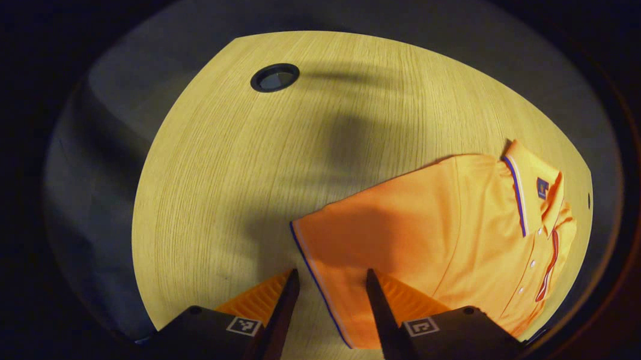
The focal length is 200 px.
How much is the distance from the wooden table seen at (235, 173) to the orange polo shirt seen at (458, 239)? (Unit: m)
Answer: ~0.214 metres
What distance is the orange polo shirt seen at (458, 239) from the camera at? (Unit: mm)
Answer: ~132 millimetres
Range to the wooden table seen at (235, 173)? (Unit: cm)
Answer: ~16.6 centimetres
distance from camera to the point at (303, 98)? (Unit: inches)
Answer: ~7.1 inches
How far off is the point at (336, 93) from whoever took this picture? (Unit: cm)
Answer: ~17.8 centimetres
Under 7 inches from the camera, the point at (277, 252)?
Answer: Yes
